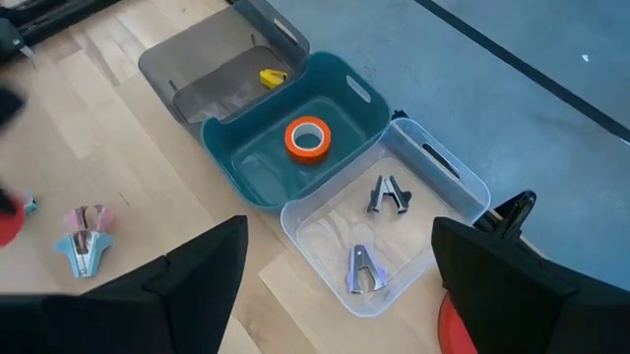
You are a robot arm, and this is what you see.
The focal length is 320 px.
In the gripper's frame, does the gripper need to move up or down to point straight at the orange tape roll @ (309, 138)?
It's down in the gripper's frame.
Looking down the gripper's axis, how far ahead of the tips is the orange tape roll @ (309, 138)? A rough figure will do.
33 centimetres.
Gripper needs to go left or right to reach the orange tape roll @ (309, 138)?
Looks like left.
